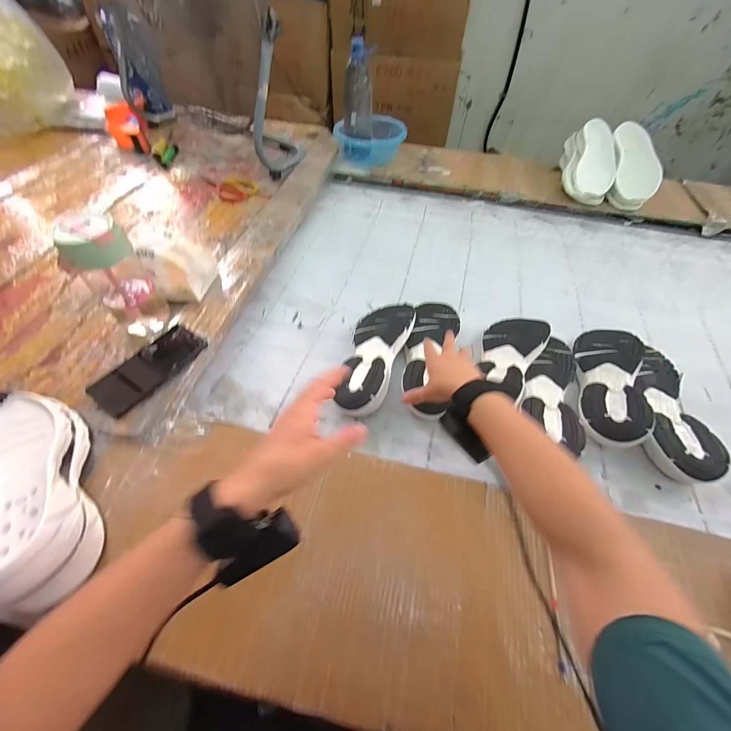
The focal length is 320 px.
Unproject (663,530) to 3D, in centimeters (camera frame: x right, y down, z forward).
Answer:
(37.9, 21.0, 41.2)

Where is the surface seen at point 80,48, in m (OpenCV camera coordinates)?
(-1.497, -1.664, 1.703)

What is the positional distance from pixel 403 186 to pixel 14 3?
4.112ft

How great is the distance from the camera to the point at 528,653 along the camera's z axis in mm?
342

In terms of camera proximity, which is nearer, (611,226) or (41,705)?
(41,705)

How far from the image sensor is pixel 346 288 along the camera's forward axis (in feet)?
2.357

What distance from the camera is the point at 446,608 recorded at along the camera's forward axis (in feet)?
1.191

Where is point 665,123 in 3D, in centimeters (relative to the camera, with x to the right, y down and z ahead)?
(154.4, -124.3, 166.8)

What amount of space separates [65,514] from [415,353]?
19.89 inches

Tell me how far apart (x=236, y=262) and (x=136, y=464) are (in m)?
0.415

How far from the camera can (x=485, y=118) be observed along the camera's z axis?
1871 mm

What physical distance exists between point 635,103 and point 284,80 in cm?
177.6

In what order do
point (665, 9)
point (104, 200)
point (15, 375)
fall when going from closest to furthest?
point (15, 375) < point (104, 200) < point (665, 9)

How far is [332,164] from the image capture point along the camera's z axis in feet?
3.188

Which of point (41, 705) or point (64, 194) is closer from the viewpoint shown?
point (41, 705)

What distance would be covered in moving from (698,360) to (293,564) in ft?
2.664

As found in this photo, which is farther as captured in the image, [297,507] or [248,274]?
[248,274]

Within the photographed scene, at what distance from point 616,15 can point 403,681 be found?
243.6 centimetres

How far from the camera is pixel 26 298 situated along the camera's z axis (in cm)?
60.9

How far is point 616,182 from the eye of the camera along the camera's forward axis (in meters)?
0.885

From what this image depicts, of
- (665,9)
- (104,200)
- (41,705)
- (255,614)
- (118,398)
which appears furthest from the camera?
(665,9)

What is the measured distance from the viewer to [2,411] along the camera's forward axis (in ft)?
1.411

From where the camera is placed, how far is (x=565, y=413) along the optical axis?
500 mm
